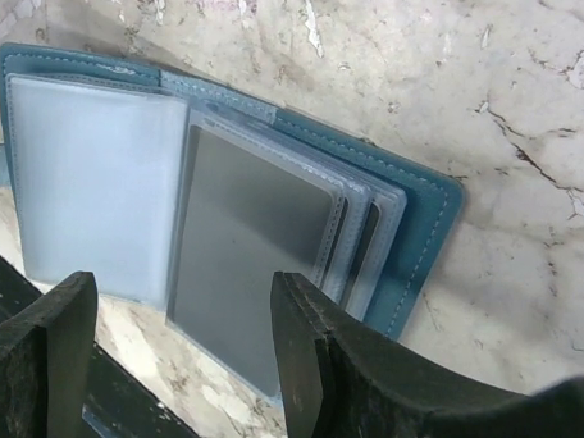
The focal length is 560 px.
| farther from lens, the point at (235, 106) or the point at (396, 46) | point at (235, 106) |
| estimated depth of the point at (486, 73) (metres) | 0.137 |
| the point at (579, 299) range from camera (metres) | 0.147 |
